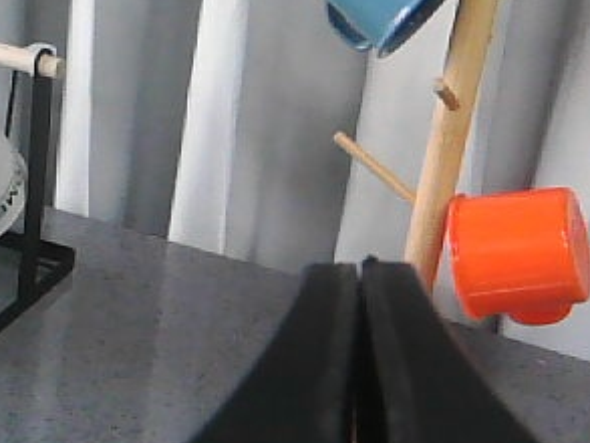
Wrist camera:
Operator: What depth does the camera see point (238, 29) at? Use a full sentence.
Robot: Point (238, 29) appears at a camera distance of 70.7 centimetres.
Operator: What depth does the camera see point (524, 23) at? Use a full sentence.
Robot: Point (524, 23) appears at a camera distance of 67.6 centimetres.
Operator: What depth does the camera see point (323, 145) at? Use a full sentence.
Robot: Point (323, 145) appears at a camera distance of 77.4 centimetres.
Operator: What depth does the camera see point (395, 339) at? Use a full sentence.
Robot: Point (395, 339) appears at a camera distance of 9.3 centimetres.
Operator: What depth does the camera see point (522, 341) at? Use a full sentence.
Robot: Point (522, 341) appears at a camera distance of 73.5 centimetres.
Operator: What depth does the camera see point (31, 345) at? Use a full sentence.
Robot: Point (31, 345) appears at a camera distance of 65.5 centimetres.
